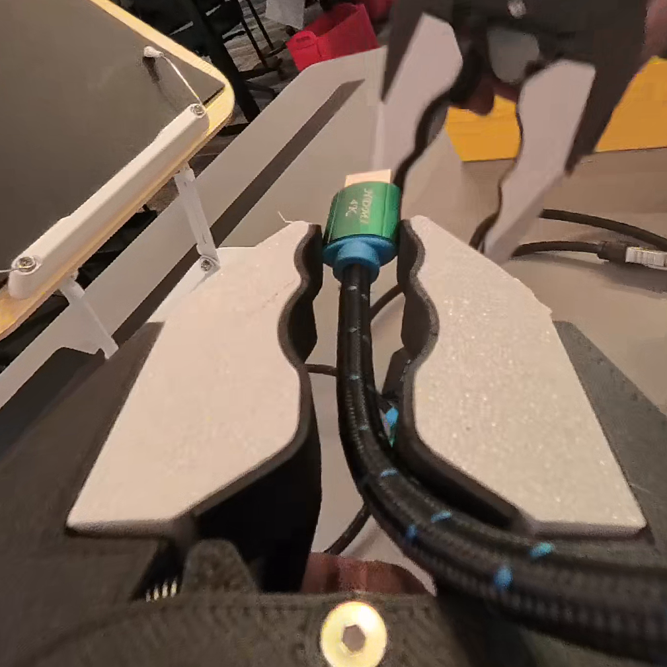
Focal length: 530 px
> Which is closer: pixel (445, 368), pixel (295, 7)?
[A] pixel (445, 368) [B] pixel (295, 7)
[A]
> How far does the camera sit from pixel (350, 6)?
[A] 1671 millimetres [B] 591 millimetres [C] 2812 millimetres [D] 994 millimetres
[C]
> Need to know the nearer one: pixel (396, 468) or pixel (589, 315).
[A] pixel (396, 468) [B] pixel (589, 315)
[A]
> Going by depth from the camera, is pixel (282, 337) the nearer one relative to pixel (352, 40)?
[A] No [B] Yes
[B]
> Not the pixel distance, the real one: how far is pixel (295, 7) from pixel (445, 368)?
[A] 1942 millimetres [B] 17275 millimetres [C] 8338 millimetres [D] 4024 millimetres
[D]
